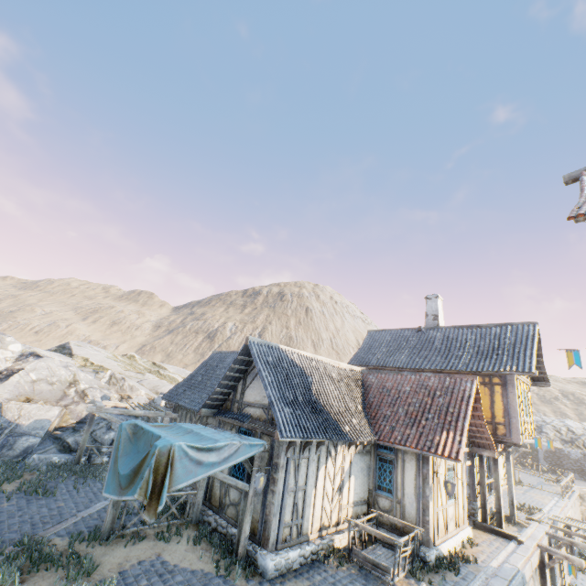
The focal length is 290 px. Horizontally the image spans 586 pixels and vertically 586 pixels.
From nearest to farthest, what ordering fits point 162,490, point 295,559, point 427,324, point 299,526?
point 162,490 < point 295,559 < point 299,526 < point 427,324

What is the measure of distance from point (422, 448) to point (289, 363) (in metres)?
5.66

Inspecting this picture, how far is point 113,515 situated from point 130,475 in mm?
2378

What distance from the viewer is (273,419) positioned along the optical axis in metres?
10.0

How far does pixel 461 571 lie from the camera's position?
948 centimetres

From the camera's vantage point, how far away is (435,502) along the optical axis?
10.5 meters

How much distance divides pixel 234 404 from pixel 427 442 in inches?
290

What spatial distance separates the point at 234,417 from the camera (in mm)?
11227

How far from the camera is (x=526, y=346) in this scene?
14.7 metres

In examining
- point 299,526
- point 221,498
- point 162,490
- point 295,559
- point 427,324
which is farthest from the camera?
point 427,324

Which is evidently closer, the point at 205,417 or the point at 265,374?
the point at 265,374

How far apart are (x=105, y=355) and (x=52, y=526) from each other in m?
23.7

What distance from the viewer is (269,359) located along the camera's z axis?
11070 millimetres

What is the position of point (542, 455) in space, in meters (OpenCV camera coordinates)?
(30.42, 19.81, 35.72)

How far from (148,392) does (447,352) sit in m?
21.4

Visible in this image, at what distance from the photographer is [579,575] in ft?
58.1

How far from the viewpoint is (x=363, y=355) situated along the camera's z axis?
795 inches

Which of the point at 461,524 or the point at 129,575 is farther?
the point at 461,524

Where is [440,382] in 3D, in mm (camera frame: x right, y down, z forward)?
(6470, 3906, 12820)

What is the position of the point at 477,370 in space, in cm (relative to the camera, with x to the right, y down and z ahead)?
(928, 389, 1474)

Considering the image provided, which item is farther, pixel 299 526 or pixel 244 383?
pixel 244 383

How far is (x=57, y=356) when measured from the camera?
2541 cm

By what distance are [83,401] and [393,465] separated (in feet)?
59.0
